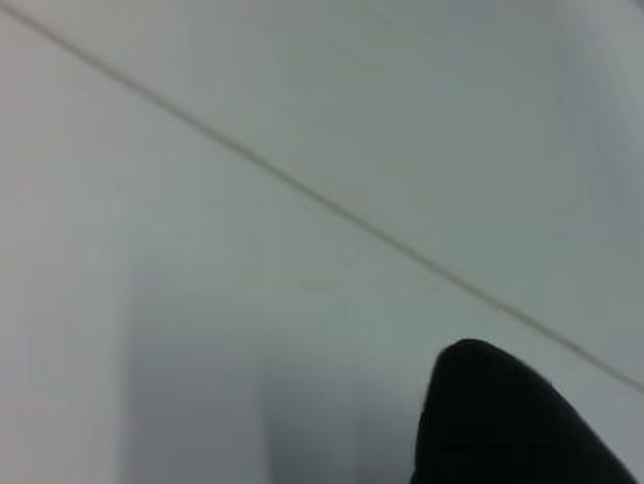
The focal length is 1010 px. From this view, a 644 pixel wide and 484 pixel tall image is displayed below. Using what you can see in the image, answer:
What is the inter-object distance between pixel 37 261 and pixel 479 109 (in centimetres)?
30.2

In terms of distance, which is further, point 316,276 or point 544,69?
point 544,69

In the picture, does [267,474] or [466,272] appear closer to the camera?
[267,474]

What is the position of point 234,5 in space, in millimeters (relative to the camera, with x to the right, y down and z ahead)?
(-31, -82, 360)

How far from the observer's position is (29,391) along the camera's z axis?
19.8 centimetres

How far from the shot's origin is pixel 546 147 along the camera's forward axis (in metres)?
0.518

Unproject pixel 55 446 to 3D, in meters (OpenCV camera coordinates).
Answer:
(-0.051, 0.039, 0.195)

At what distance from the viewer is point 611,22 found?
0.806 m

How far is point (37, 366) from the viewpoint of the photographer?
0.203m

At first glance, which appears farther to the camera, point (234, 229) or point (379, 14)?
point (379, 14)

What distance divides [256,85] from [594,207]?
0.243m

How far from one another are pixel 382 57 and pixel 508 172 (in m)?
0.079

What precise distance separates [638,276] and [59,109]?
33.3 centimetres

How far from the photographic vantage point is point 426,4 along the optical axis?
515mm

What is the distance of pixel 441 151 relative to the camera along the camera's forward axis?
42.0 cm

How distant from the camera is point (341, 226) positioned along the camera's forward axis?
0.324m

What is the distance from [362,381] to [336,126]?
4.51 inches

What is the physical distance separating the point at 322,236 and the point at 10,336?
0.416ft

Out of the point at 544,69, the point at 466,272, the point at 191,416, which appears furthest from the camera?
the point at 544,69

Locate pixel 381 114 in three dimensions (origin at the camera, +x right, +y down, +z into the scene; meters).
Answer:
(0.023, -0.050, 0.397)

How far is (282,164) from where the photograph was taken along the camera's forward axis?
1.050ft

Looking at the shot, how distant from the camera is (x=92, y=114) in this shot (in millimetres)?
266

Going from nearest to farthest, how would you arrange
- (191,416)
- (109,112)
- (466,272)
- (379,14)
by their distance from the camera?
1. (191,416)
2. (109,112)
3. (466,272)
4. (379,14)
